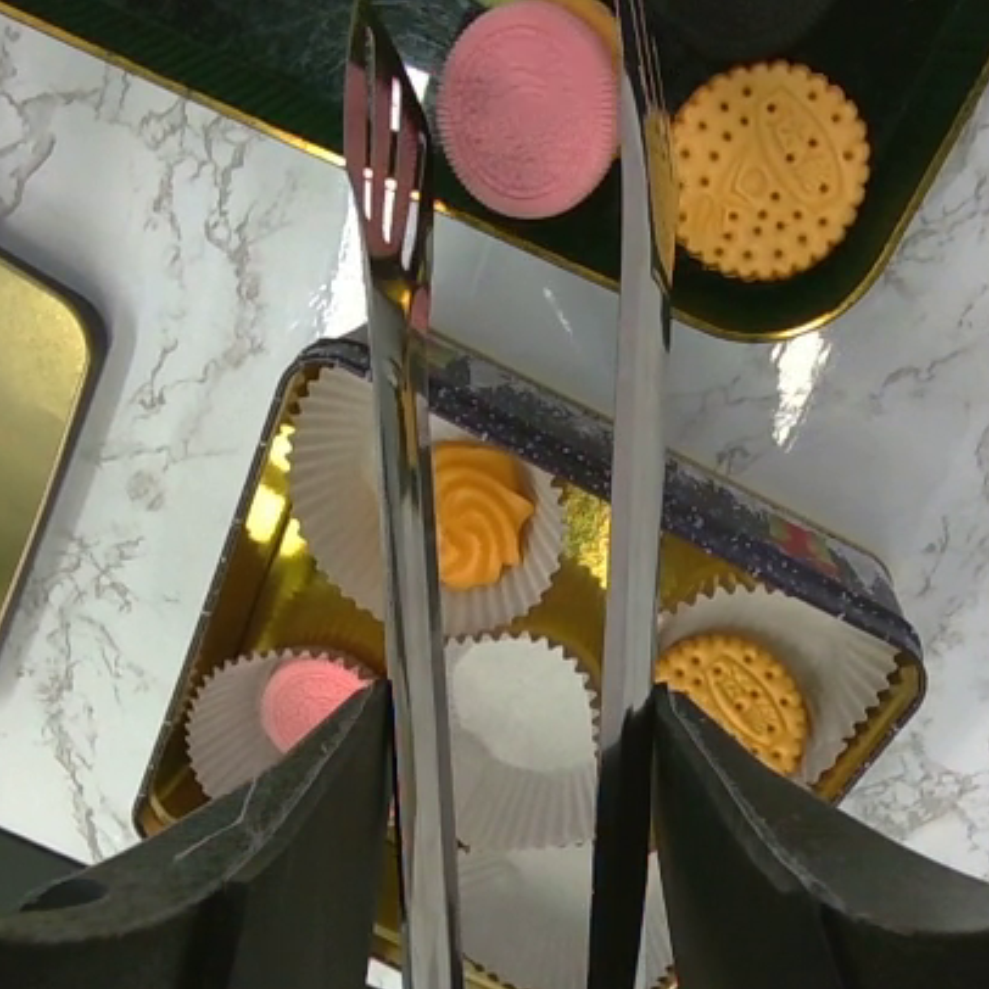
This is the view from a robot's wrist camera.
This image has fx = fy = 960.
The straight-line distance between the gripper tips and the pink cookie at 303,693 is seventeen centimetres.
In the pointing direction, the distance still to close between the jaws and the orange cookie at 768,137 is fourteen centimetres.
The side of the gripper that the orange swirl at 481,510 is on is the left.
To grasp the orange cookie at 768,137, the jaws have to slide right.
